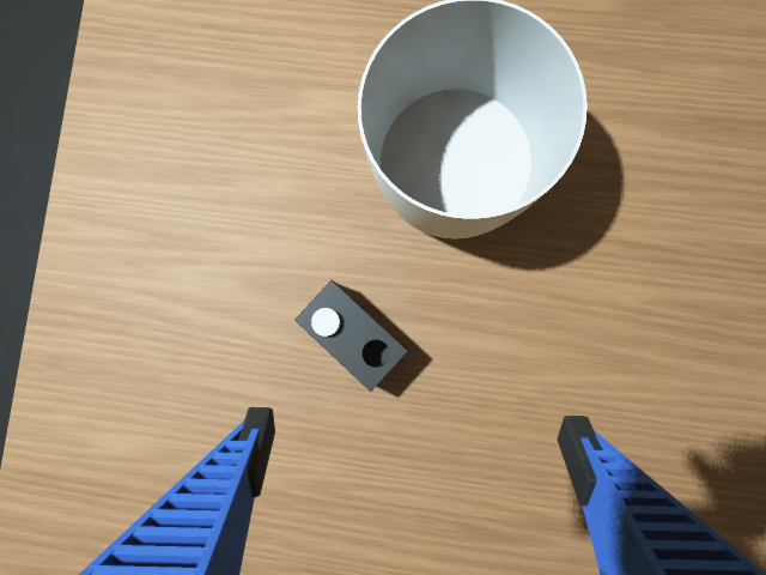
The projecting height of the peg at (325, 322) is 6 millimeters.
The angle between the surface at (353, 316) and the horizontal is 0°.
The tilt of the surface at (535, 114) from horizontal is 85°.
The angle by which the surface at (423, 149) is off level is 0°.
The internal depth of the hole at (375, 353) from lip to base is 26 millimeters.
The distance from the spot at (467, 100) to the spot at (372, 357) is 225 millimeters.
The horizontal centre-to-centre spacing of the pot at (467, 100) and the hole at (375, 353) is 167 millimeters.
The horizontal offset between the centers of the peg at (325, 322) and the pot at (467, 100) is 165 millimeters.
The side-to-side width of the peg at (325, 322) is 20 millimeters.
